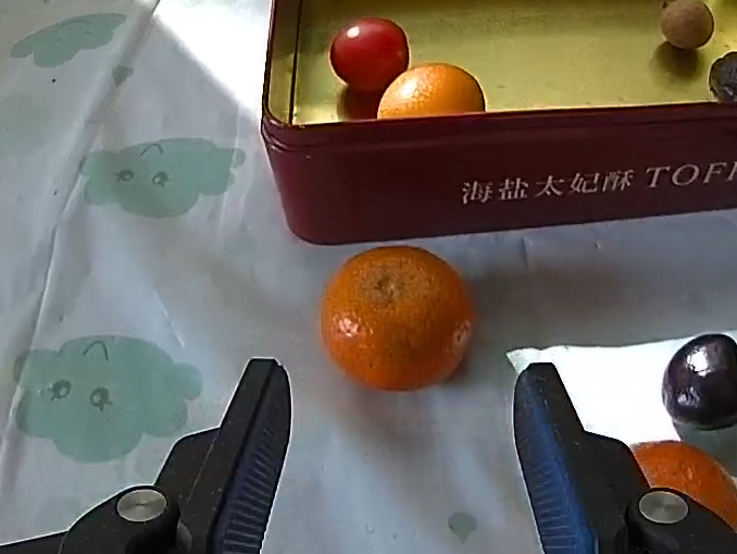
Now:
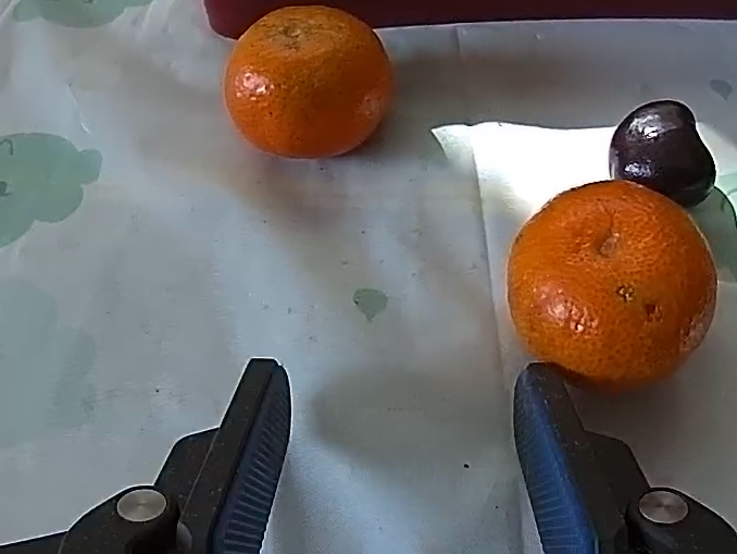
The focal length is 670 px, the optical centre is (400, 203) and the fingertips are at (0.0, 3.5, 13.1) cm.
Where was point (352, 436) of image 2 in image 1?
out of view
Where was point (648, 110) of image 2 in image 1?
[698, 345]
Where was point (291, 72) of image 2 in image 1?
[389, 328]
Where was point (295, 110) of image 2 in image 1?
[392, 361]
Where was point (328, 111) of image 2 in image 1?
[422, 361]
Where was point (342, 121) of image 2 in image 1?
[433, 364]
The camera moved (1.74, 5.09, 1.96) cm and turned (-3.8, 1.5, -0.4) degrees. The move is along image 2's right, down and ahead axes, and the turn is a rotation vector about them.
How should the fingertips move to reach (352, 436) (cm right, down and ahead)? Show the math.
Match in image 1: out of view, so can't triangulate
Depth ≈ 12.7 cm
Right of the camera ≈ -0.9 cm
Down from the camera ≈ 4.6 cm
From the fingertips = (right, down, depth) − fingertips = (-0.9, 4.6, 12.7) − (0.0, 3.5, 13.1) = (-0.9, 1.1, -0.4) cm
Between the fingers? maybe
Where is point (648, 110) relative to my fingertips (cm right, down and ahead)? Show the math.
Match in image 1: (698, 345)
Lens distortion: too large to triangulate
Depth ≈ 15.3 cm
Right of the camera ≈ 6.0 cm
Down from the camera ≈ -2.2 cm
From the fingertips = (right, down, depth) − fingertips = (6.0, -2.2, 15.3) − (0.0, 3.5, 13.1) = (6.0, -5.7, 2.2) cm
Between the fingers? no
